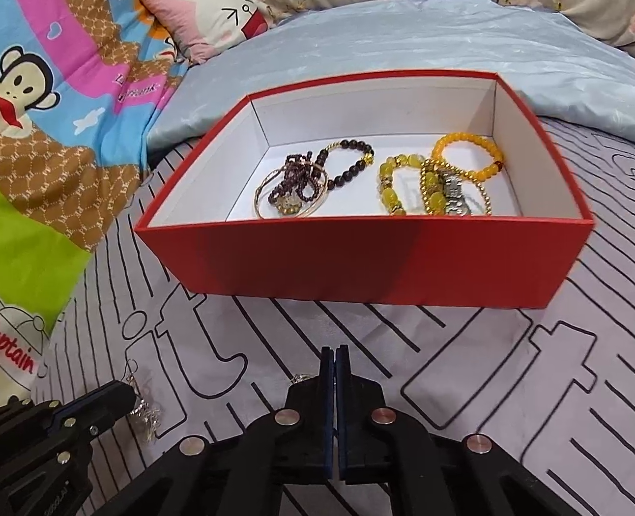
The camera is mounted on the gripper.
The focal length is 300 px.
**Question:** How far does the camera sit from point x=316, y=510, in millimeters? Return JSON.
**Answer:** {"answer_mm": 102}

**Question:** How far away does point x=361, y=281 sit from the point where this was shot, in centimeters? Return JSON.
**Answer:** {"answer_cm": 14.5}

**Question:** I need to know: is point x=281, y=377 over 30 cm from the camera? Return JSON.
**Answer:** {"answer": false}

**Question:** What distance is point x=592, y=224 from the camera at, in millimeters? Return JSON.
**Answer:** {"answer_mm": 80}

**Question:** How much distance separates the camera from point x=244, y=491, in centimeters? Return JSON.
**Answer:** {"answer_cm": 4.9}

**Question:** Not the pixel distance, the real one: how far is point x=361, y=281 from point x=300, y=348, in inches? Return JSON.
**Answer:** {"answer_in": 1.9}

